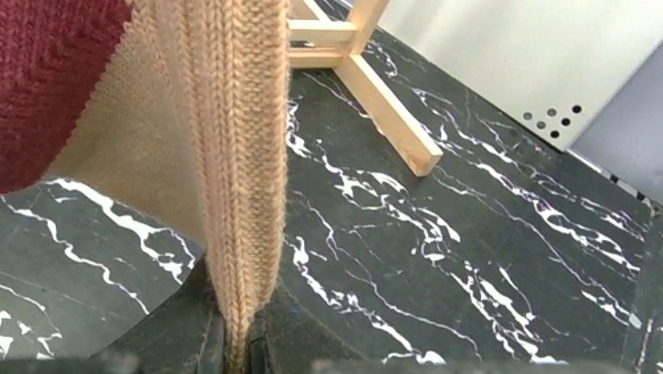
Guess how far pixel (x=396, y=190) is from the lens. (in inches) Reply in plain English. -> The z-distance from the camera to pixel (x=396, y=190) is 17.2 inches.
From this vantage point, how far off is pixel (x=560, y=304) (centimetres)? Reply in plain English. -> From the viewpoint of this photo, pixel (x=560, y=304) is 42.2 centimetres away.
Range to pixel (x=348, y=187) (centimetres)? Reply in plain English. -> Pixel (x=348, y=187) has a depth from the camera of 41.5 centimetres.
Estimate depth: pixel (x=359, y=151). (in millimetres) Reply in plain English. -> The range from the camera to pixel (x=359, y=151) is 451 millimetres.
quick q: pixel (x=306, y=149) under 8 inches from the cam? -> no
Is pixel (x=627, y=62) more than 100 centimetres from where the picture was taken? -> no
